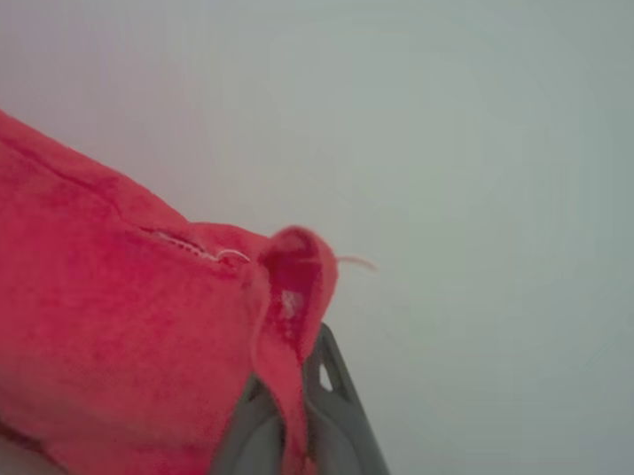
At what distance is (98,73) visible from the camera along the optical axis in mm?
171

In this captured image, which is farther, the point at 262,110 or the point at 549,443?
the point at 549,443

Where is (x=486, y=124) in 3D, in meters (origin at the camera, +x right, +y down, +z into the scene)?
(0.058, -0.039, 0.155)

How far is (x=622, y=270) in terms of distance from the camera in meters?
0.172

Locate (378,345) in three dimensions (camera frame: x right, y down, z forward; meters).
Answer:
(0.029, 0.053, 0.213)

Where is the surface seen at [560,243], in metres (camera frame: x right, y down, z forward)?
(0.093, 0.002, 0.172)

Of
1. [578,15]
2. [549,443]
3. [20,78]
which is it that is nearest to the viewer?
[578,15]

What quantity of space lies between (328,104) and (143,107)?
7.6 cm

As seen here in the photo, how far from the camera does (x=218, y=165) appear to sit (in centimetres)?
18.2

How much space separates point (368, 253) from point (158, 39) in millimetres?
117

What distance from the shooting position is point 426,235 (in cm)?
18.0

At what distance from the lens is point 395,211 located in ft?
0.583

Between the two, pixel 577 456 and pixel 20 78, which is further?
pixel 577 456

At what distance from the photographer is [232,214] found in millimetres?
191

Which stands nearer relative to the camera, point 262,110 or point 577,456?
point 262,110

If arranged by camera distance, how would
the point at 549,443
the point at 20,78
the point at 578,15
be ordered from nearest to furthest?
the point at 578,15
the point at 20,78
the point at 549,443

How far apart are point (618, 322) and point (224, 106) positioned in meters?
0.182

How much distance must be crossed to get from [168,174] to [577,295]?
178 millimetres

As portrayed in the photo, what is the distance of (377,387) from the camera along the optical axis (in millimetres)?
227

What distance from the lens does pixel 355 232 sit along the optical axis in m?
0.185

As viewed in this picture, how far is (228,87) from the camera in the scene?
16.5 cm

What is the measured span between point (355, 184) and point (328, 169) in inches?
0.48

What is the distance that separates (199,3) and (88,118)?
7.1cm
